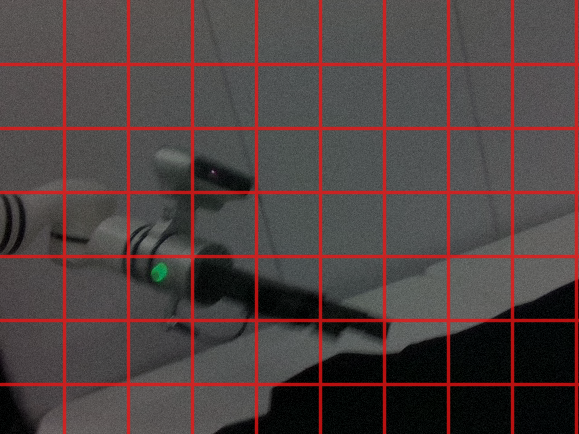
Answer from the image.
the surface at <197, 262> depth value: 500 millimeters.
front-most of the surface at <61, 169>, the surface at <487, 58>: The surface at <61, 169>.
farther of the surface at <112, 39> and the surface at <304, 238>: The surface at <304, 238>.
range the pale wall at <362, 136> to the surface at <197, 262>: 431 millimeters.
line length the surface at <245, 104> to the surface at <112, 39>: 194 millimeters.
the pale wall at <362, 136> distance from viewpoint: 847 millimeters.
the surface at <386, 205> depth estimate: 880 millimeters.
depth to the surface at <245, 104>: 792 millimeters.
